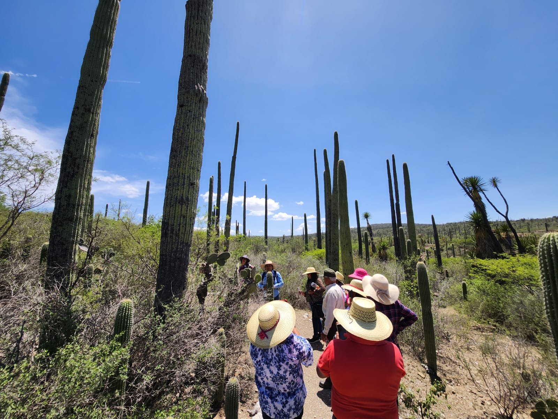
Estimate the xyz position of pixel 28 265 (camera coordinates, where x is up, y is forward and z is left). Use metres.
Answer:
(-1.23, 4.78, 5.47)

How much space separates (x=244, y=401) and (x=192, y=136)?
4304 mm

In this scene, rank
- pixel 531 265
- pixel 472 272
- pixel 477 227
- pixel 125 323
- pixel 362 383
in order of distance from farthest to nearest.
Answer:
pixel 477 227 → pixel 472 272 → pixel 531 265 → pixel 125 323 → pixel 362 383

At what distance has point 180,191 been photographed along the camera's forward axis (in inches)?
141

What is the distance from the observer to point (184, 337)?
288 cm

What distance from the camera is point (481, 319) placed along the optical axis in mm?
6543

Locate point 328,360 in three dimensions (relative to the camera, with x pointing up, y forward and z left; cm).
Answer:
(-130, 188, -43)

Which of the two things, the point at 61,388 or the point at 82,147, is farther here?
the point at 82,147

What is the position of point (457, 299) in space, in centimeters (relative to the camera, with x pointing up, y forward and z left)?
(-338, 819, -667)

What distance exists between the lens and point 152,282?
427cm

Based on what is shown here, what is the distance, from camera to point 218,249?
9664 mm

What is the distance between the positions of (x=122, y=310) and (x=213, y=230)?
17.5ft

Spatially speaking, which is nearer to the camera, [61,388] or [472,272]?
[61,388]

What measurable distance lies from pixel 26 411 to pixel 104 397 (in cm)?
47

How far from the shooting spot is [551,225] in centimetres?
5134

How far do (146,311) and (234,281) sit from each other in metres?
2.22

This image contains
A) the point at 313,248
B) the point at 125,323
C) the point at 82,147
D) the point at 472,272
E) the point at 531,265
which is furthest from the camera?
the point at 313,248

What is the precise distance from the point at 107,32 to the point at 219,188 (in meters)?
9.95

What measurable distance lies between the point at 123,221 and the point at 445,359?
8.31 metres

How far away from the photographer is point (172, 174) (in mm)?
3605

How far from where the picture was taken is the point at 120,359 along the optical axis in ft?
6.75

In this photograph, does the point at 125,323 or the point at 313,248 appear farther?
the point at 313,248

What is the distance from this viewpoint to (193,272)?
4777 millimetres
